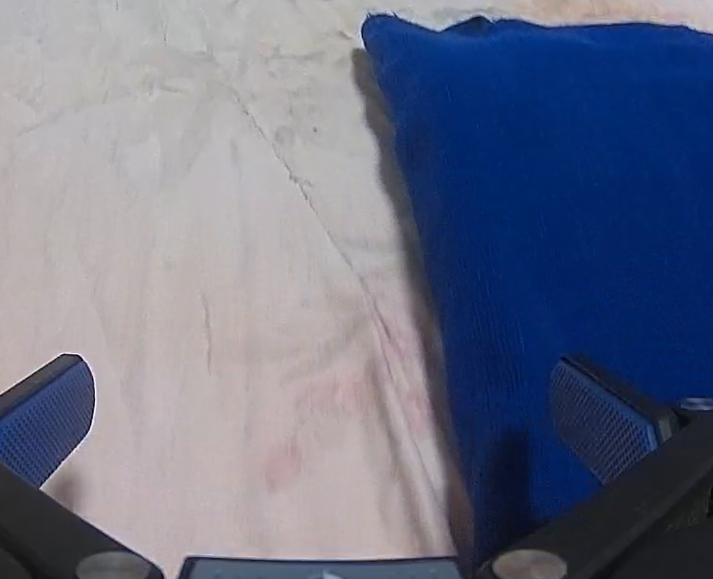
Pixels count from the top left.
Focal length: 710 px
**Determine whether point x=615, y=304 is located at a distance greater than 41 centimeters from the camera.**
no

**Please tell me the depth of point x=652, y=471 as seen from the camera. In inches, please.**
3.2

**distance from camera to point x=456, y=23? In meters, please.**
0.384

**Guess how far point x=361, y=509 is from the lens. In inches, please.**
7.2

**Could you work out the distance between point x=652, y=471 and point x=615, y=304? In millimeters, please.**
129

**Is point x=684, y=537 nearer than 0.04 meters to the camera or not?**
no

